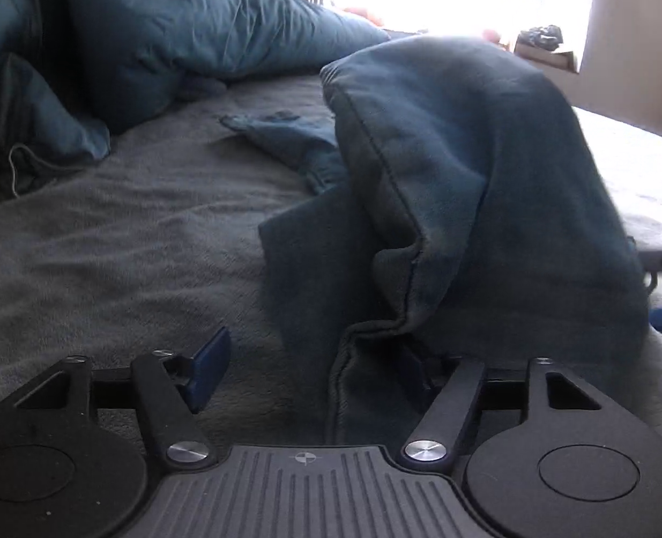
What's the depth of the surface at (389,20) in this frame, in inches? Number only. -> 77.6
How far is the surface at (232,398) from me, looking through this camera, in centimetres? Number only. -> 15.6
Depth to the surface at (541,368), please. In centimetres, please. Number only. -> 9.1
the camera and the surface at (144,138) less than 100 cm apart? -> Yes
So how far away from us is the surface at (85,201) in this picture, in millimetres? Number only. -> 282
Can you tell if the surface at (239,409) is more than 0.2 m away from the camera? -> No
